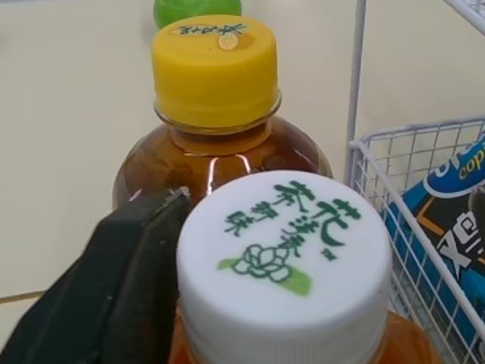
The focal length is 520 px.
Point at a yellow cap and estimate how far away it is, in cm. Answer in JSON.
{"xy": [214, 61], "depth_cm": 11.3}
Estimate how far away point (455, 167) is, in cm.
21.5
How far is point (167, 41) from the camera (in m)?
0.120
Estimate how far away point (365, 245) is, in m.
0.069
